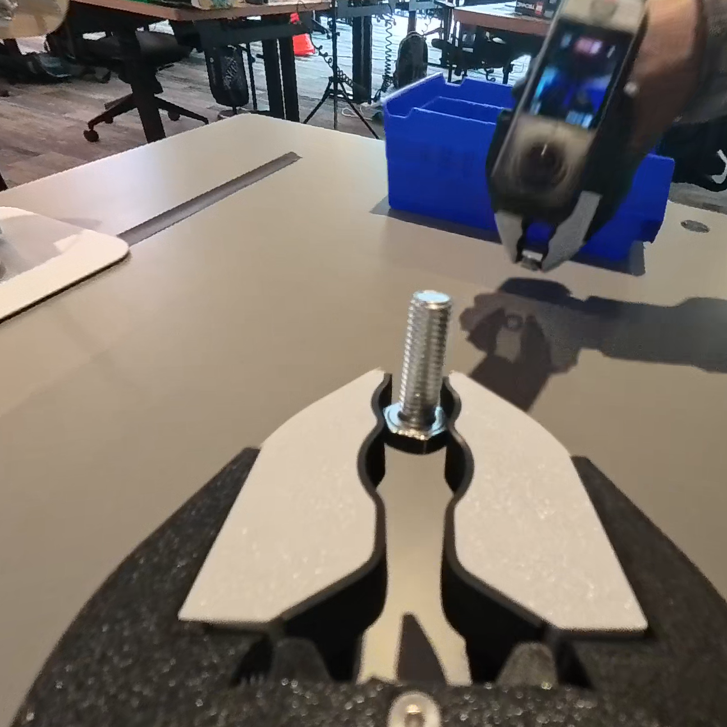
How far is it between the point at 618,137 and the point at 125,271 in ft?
1.229

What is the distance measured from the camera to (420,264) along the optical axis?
1.443 ft

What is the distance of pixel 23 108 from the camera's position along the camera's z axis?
3.454 metres

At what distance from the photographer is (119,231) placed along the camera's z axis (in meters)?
0.467

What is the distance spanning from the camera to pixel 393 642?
17.8cm

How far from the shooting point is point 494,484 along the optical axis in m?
0.082

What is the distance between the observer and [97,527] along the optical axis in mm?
225

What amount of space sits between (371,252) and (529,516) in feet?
1.318

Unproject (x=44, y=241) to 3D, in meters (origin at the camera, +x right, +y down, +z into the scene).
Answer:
(-0.262, -0.097, 0.438)

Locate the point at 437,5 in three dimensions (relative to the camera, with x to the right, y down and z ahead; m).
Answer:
(0.682, -2.922, 4.049)

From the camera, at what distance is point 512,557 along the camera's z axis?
2.65 inches

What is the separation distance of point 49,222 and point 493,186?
0.419 metres

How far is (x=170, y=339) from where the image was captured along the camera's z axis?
1.117 ft

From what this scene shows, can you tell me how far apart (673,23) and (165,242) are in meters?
0.411

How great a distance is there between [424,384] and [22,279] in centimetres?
39.2

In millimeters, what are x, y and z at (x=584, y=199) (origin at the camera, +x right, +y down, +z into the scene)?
(150, -107, 296)

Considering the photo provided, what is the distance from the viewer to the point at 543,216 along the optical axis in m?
0.223

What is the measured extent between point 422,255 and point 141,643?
1.398ft
